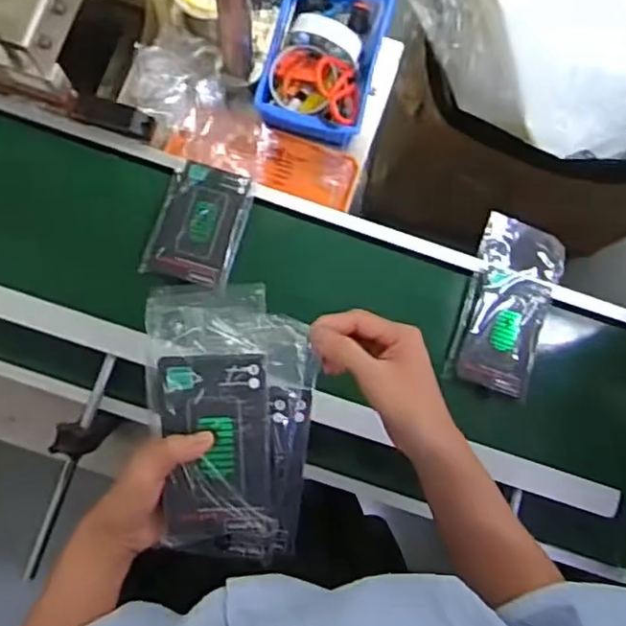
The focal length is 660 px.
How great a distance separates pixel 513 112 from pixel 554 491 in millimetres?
625

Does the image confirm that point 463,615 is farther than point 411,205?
No

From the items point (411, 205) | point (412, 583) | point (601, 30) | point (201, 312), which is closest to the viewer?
point (412, 583)

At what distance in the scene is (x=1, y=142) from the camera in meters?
0.774

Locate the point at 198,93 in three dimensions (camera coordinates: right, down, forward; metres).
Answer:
(-0.142, -0.274, 0.827)

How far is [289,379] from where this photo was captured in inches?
19.55

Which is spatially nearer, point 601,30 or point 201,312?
point 201,312

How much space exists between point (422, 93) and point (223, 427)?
0.782 metres

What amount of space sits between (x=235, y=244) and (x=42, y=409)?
321 mm

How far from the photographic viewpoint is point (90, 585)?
476mm

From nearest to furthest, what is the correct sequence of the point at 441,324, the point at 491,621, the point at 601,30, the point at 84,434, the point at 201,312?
the point at 491,621
the point at 201,312
the point at 84,434
the point at 441,324
the point at 601,30

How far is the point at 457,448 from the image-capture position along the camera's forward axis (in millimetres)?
484

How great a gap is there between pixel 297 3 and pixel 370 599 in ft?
2.341

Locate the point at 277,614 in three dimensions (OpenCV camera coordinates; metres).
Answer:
(-0.022, 0.187, 0.412)

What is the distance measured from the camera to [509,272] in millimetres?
753

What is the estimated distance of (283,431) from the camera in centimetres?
49.8

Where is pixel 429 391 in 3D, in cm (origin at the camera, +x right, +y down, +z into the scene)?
(8.6, 5.8, 48.9)

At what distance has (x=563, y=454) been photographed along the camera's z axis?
948mm

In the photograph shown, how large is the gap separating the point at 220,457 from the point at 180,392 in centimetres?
5.6

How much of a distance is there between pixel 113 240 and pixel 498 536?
59.7cm

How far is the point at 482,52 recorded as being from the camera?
3.380ft

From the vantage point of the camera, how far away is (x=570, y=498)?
26.85 inches

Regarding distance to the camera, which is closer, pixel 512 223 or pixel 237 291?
pixel 237 291
